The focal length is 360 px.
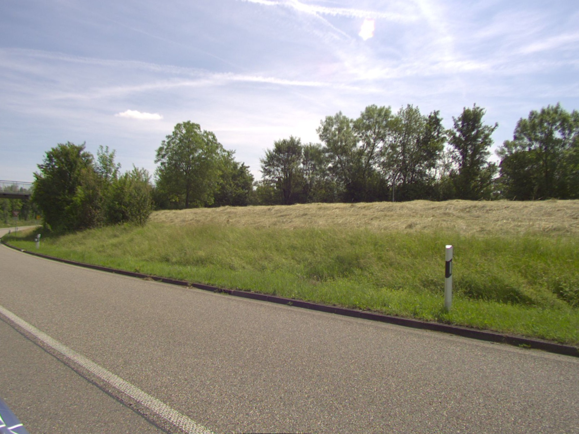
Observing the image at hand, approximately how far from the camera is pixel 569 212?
35.6 ft

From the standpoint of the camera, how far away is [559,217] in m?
10.6

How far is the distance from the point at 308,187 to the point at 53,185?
2905cm

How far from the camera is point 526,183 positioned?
31.9 m

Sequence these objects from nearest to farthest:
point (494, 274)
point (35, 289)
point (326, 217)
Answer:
point (494, 274), point (35, 289), point (326, 217)

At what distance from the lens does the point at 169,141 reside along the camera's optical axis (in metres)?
41.1

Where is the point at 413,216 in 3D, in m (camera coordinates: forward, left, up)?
(13.28, -4.48, 0.02)

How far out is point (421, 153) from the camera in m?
35.7

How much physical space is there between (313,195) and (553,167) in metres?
26.7

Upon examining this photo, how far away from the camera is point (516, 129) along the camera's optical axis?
3332 cm

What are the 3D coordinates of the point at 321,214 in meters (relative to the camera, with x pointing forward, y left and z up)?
(16.48, -1.43, 0.12)

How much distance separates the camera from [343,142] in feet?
122

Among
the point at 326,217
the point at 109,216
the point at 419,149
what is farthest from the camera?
the point at 419,149

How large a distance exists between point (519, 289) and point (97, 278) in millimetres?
10444

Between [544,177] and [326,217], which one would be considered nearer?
[326,217]

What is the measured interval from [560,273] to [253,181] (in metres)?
52.1

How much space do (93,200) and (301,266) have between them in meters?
24.8

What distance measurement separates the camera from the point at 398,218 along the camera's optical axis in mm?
13362

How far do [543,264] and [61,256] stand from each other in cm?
1786

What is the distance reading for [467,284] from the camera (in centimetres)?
733

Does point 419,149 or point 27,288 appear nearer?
point 27,288

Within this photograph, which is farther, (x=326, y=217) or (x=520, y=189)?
(x=520, y=189)

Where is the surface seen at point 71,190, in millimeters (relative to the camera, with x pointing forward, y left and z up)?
(34847, 21710, 2543)
